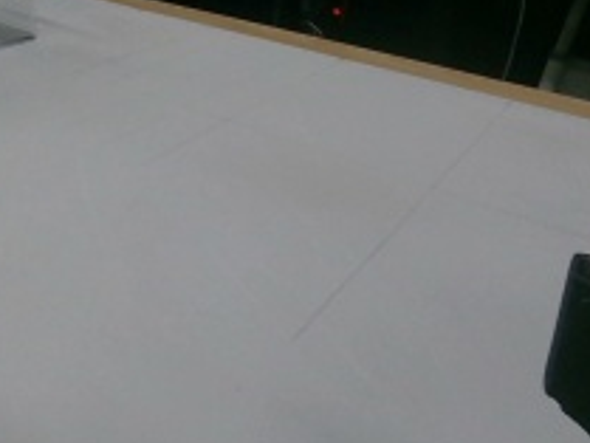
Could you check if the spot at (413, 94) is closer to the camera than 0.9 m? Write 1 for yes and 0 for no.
1
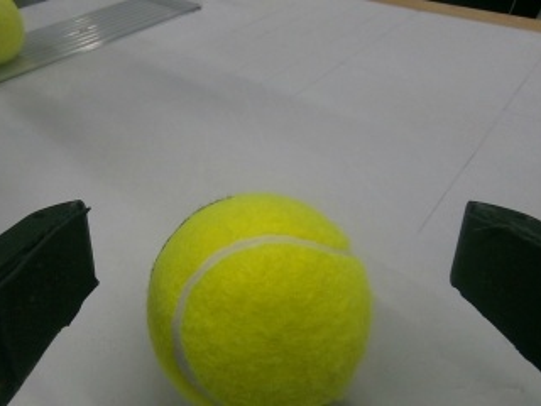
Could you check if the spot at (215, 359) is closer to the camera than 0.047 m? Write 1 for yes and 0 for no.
0
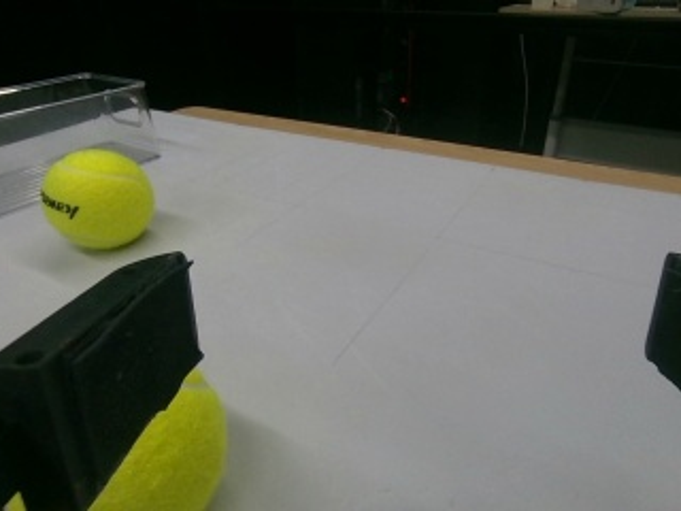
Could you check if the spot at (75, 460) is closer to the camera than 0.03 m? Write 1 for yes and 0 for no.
0
